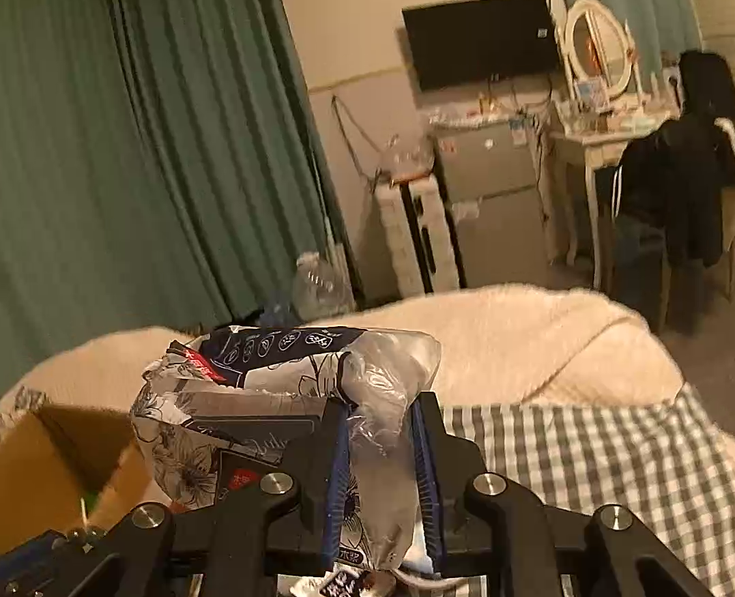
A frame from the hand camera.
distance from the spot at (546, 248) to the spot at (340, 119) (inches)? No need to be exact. Approx. 46 in.
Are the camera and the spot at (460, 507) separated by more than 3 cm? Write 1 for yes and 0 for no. 1
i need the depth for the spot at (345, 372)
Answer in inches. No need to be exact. Approx. 5 in.
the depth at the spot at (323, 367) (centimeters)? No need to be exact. Approx. 13 cm.
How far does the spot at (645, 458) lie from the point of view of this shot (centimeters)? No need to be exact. Approx. 26 cm.
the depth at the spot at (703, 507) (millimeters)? Approx. 210 mm.
